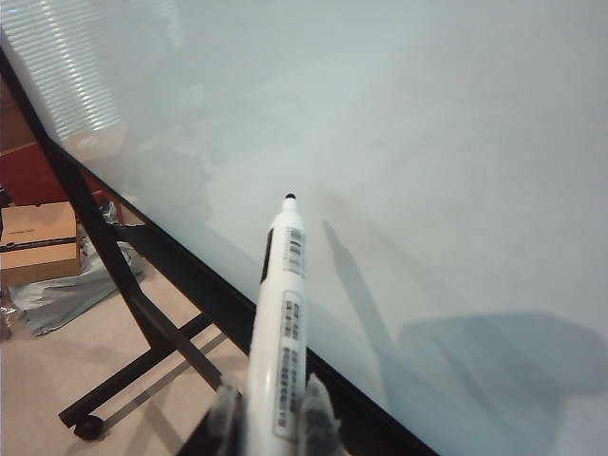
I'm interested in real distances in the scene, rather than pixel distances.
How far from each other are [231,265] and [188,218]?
3.01 inches

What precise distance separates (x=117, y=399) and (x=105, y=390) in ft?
0.273

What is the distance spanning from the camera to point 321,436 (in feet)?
0.263

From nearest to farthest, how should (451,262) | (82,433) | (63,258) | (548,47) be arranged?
(548,47) < (451,262) < (82,433) < (63,258)

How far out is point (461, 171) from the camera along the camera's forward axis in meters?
0.180

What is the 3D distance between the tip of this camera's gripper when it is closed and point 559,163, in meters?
0.124

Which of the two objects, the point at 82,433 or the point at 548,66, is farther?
the point at 82,433

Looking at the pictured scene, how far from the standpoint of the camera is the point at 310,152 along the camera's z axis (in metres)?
0.251

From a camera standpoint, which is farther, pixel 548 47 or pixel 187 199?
pixel 187 199

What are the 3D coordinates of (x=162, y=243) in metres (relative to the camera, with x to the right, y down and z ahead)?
(-0.176, 0.020, 0.519)

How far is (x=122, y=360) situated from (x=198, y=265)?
43.70 inches

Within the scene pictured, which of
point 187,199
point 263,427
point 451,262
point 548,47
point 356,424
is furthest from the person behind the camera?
point 187,199

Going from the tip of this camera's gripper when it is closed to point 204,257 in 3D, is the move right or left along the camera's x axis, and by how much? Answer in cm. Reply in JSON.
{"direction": "left", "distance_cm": 10.5}

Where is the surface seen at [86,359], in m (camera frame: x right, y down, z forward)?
(-0.735, 0.439, 1.434)

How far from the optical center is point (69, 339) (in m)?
1.529

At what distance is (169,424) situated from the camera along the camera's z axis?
1140mm

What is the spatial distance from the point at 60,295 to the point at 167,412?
733mm

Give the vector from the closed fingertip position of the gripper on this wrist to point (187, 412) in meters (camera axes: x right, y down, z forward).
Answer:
(-0.316, 0.460, 1.064)

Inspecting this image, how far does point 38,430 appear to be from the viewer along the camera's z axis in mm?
1226

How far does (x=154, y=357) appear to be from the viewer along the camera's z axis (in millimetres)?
1270

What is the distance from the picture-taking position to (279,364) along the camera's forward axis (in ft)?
0.332

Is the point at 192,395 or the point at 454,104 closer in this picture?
the point at 454,104

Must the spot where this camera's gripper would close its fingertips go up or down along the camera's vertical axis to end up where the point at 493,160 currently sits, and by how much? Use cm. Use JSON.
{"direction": "up", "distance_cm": 6.3}

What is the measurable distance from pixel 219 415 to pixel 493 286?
5.79 inches

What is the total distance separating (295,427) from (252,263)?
0.295 meters

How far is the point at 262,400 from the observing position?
9.3 centimetres

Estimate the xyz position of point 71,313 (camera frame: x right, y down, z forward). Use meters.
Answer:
(-0.902, 0.328, 1.649)
